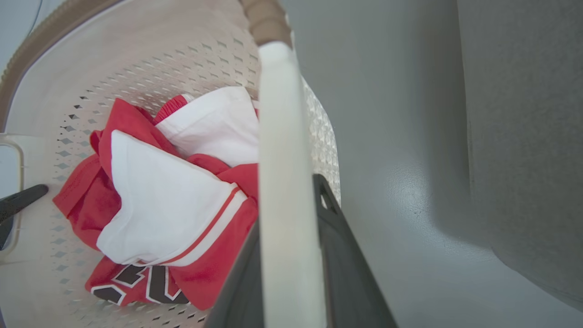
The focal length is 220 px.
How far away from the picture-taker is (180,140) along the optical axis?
194 mm

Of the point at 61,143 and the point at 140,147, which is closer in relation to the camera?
the point at 140,147

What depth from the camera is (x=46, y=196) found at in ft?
0.660

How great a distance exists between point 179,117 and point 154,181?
0.184 feet

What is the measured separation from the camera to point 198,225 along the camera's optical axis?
0.170m

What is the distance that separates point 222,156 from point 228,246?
75mm

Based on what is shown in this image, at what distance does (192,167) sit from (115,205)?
10.5 cm

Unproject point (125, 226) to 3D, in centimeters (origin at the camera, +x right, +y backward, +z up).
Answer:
(-13.5, -17.8, -5.1)

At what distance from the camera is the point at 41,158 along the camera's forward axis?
7.67 inches

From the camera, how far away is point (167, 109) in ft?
0.653

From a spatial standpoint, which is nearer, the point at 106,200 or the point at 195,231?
the point at 195,231

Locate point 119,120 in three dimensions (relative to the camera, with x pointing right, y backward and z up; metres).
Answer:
(-0.144, -0.182, 0.035)

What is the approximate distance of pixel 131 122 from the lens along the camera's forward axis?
0.184 m

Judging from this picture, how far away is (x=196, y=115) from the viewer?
183mm

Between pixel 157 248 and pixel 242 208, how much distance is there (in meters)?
0.076

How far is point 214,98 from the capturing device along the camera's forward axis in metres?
0.182

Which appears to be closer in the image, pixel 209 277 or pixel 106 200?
pixel 209 277

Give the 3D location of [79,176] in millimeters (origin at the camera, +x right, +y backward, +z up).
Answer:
(-199, -202, -12)

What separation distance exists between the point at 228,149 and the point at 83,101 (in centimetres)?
13.9

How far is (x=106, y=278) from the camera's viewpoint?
0.192 metres

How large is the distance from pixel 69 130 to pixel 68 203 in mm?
69
